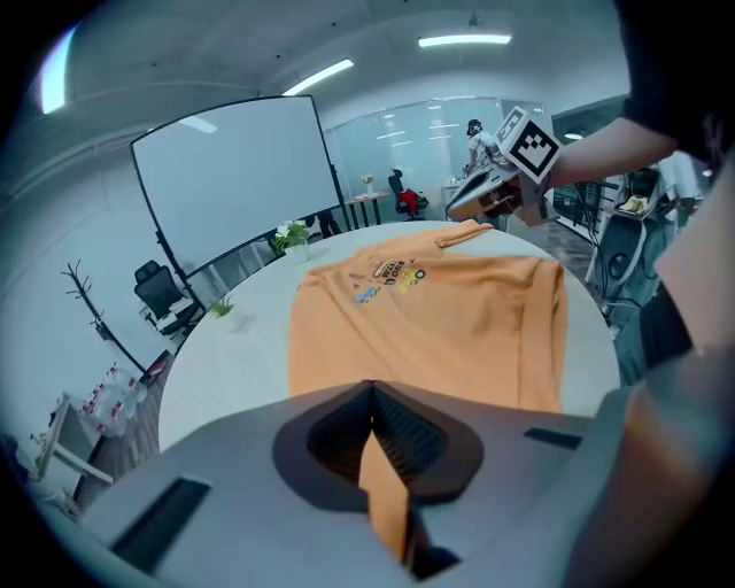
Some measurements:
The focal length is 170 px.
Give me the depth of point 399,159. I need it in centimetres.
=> Looks like 286.7 centimetres.
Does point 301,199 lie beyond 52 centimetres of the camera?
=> Yes
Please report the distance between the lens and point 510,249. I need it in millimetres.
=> Roughly 347 millimetres from the viewpoint.
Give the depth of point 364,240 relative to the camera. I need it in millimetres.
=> I'd say 634 millimetres.
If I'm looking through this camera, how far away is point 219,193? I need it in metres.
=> Depth: 0.719 metres.
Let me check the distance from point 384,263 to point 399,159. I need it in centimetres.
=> That's roughly 369.6 centimetres.
